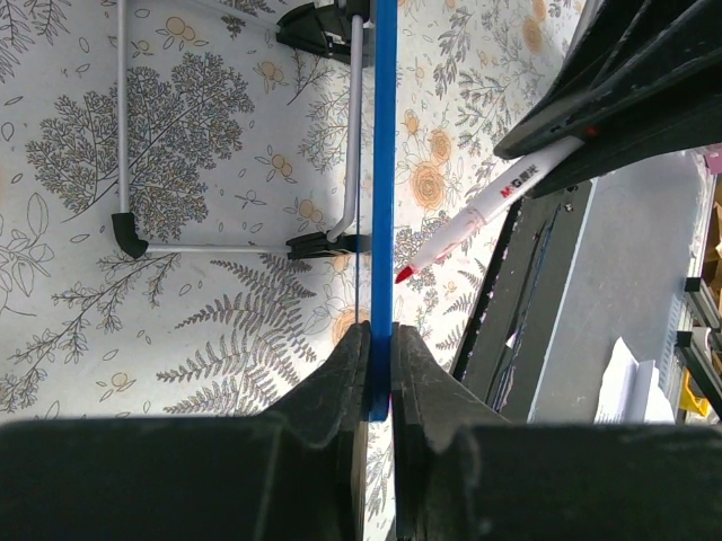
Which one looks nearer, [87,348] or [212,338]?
[87,348]

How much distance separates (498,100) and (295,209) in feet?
0.903

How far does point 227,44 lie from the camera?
1.014ft

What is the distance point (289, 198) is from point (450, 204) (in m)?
0.168

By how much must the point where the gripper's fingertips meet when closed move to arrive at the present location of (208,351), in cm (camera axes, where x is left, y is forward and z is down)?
(9.9, 14.8, 2.8)

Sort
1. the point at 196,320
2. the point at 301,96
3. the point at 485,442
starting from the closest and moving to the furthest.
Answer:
the point at 485,442 < the point at 196,320 < the point at 301,96

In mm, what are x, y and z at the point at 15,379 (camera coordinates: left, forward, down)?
(163, 238, 52)

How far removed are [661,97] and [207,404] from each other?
27.3 centimetres

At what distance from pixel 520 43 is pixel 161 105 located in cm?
40.3

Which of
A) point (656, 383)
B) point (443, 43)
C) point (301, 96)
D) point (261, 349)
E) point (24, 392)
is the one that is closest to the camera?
point (24, 392)

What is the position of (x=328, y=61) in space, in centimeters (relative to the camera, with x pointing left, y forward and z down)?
(2.3, 35.7, -15.3)

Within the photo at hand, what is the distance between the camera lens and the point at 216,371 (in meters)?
0.299

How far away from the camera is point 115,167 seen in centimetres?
26.8

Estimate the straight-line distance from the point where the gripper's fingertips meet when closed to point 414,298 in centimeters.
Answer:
26.1

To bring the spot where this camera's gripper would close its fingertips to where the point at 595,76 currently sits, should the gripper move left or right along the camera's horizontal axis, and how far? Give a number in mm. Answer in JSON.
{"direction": "right", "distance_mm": 74}

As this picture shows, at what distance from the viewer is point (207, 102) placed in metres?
0.300

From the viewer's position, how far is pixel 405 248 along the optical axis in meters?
0.402

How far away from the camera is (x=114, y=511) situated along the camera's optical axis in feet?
0.102

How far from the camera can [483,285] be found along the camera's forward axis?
0.469 meters

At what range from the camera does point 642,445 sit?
0.031 m

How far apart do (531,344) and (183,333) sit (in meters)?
0.370

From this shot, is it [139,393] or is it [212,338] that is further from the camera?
[212,338]

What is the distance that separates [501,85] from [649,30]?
1.221ft

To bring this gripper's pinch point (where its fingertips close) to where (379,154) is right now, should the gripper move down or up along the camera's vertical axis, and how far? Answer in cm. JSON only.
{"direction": "up", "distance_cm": 5.1}

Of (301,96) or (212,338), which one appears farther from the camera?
(301,96)

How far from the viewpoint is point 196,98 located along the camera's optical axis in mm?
296

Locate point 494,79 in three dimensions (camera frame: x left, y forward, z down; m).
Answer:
(-0.137, 0.488, -0.195)
